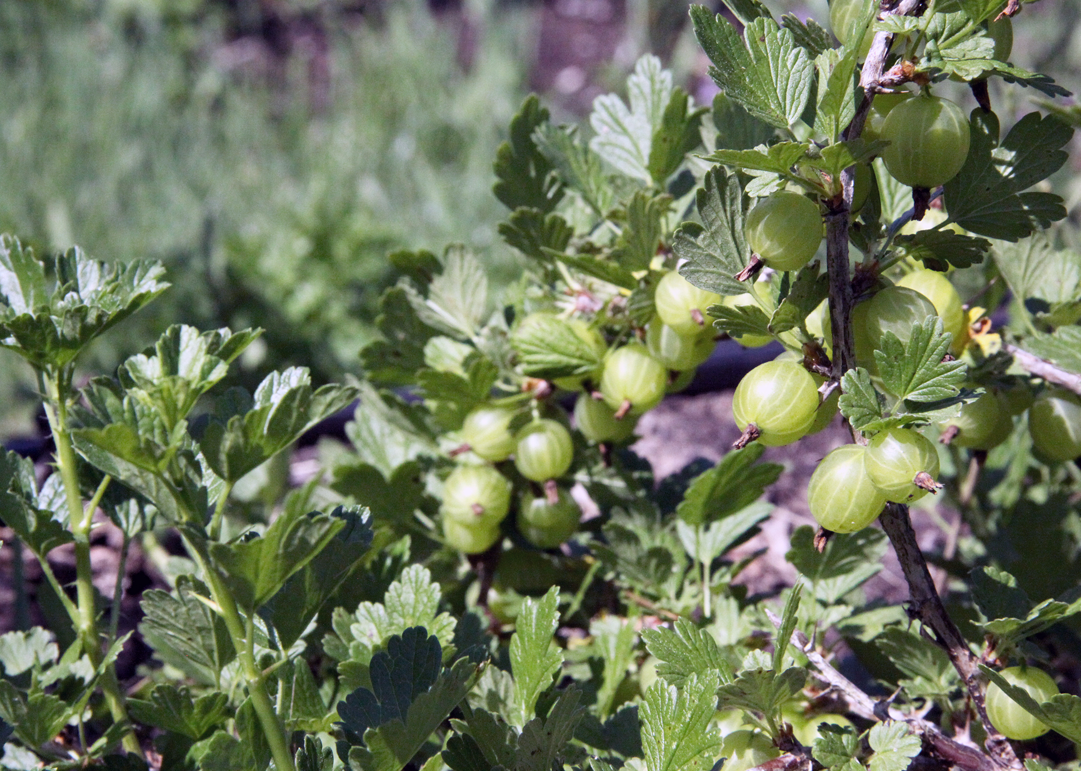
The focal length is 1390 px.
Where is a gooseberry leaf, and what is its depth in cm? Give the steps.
Pixel: (267, 421)
Endpoints: (203, 456), (351, 386)
Apparent size = sqrt((351 - 203)^2 + (456 - 386)^2) = 164 px
Actual size: about 3.1 cm
Distance from the camera = focal length * actual size / apparent size = 1390 * 3.1 / 164 = 26.3 cm
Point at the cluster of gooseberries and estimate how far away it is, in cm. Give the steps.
Pixel: (549, 434)
Endpoints: (445, 539), (713, 293)
Apparent size = sqrt((713 - 445)^2 + (539 - 293)^2) = 364 px
Actual size: about 9.8 cm
Distance from the camera = focal length * actual size / apparent size = 1390 * 9.8 / 364 = 37.4 cm
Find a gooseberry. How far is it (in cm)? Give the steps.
Pixel: (926, 141)
Endpoints: (908, 185), (942, 98)
Apparent size = sqrt((942 - 908)^2 + (185 - 98)^2) = 93 px
Actual size: about 1.8 cm
Distance from the camera = focal length * actual size / apparent size = 1390 * 1.8 / 93 = 26.9 cm
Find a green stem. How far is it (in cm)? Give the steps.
Pixel: (84, 554)
Endpoints: (51, 379), (129, 752)
Apparent size = sqrt((129 - 51)^2 + (752 - 379)^2) = 381 px
Actual size: about 8.6 cm
Distance from the camera = focal length * actual size / apparent size = 1390 * 8.6 / 381 = 31.4 cm
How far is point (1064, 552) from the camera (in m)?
0.38
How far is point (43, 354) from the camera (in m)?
0.30
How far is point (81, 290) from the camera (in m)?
0.32
